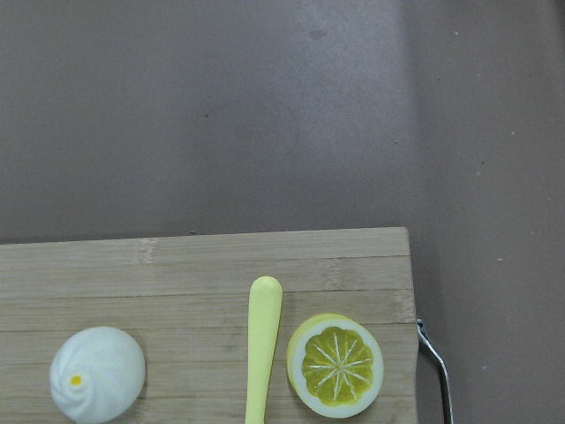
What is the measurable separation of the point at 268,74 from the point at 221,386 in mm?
239

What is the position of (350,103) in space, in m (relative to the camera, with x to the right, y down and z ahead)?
(0.053, -0.085, 0.323)

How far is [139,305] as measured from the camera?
28.9cm

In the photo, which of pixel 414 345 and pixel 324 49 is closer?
pixel 414 345

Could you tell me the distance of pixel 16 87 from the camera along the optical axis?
351 millimetres

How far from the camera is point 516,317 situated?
283 millimetres

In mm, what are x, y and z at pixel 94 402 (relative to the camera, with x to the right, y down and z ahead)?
(-115, 116, 247)

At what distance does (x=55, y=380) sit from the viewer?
9.88 inches

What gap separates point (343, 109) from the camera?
0.323 meters

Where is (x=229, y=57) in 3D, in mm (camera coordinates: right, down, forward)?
(-45, -127, 340)

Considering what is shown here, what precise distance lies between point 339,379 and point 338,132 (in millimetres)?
179

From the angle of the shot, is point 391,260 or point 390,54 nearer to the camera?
point 391,260

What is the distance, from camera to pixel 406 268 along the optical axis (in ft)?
0.911

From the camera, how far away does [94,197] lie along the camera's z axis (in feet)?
1.067

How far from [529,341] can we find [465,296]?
1.98 inches

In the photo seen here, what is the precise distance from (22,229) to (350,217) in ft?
0.851

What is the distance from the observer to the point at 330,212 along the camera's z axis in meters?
0.307

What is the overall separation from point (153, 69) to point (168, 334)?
215 mm

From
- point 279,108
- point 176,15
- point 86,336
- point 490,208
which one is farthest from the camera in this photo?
point 176,15

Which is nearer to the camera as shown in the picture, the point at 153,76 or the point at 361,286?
the point at 361,286

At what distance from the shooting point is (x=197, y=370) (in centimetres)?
27.7

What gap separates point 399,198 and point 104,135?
0.792ft

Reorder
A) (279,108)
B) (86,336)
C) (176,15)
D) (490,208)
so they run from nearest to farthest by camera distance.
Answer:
1. (86,336)
2. (490,208)
3. (279,108)
4. (176,15)
